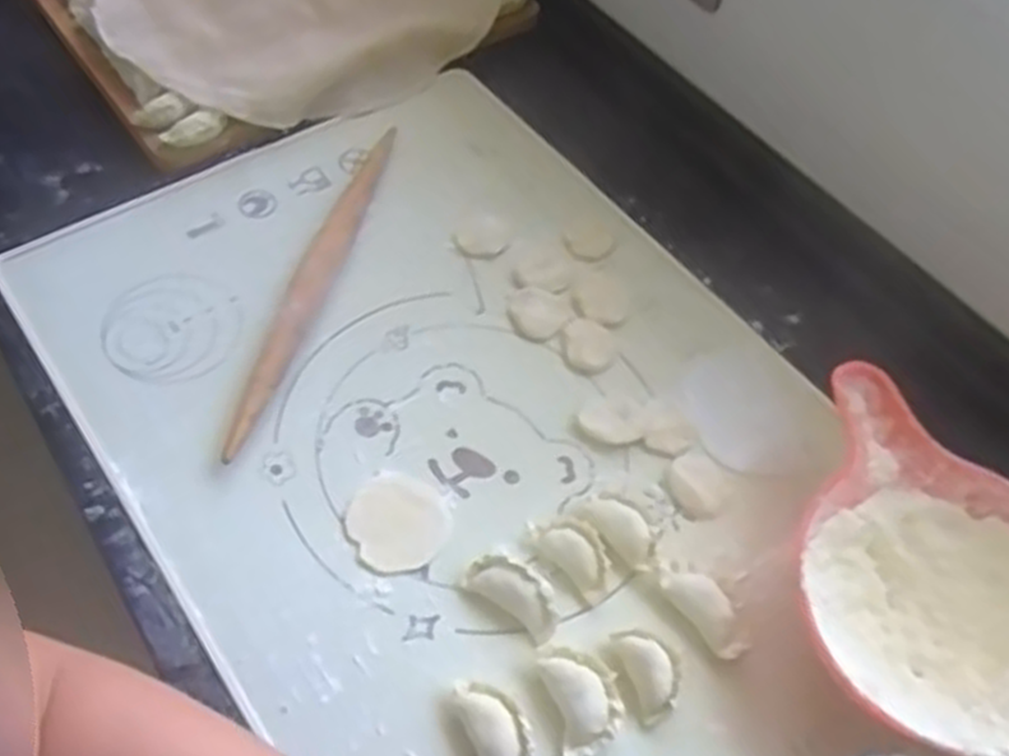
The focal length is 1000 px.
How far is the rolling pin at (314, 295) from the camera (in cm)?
73.8
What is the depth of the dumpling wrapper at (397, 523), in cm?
63.2
